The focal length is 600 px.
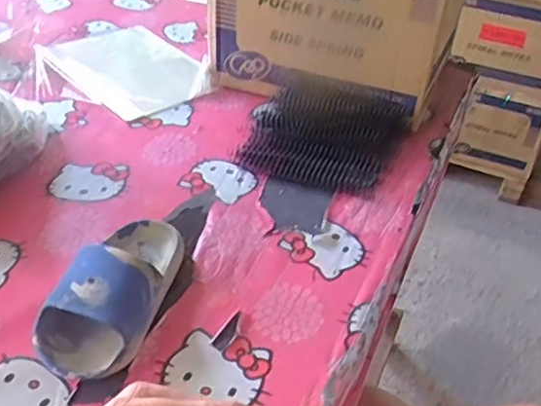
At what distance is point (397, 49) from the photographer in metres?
0.760

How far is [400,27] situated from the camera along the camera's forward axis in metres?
0.731

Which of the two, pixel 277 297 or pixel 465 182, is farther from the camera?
pixel 465 182

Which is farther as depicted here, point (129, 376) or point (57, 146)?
point (57, 146)

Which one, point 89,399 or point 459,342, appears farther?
point 459,342

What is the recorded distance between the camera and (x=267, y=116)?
766 mm

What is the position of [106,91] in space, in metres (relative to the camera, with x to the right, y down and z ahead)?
(-0.234, -0.160, 0.864)

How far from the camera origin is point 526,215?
1960 mm

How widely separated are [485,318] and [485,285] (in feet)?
0.363

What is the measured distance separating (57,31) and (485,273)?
1373 millimetres

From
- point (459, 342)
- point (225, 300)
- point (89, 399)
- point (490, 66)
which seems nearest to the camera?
point (89, 399)

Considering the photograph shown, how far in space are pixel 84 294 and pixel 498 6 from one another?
1684mm

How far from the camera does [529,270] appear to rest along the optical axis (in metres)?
1.814

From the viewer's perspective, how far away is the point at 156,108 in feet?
2.704

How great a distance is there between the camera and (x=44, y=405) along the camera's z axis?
451 millimetres

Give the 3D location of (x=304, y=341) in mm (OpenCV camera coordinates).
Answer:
(28, 117, 507)

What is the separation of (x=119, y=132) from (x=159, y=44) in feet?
0.849

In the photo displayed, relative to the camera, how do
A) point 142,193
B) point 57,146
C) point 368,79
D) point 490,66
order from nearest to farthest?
point 142,193 → point 57,146 → point 368,79 → point 490,66

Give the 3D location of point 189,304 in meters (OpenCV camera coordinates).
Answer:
(-0.072, 0.089, 0.533)

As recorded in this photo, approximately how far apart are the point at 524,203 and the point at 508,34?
0.588m

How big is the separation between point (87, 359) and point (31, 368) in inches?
1.69

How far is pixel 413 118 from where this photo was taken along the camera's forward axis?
2.514 ft

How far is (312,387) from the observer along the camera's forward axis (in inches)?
18.57
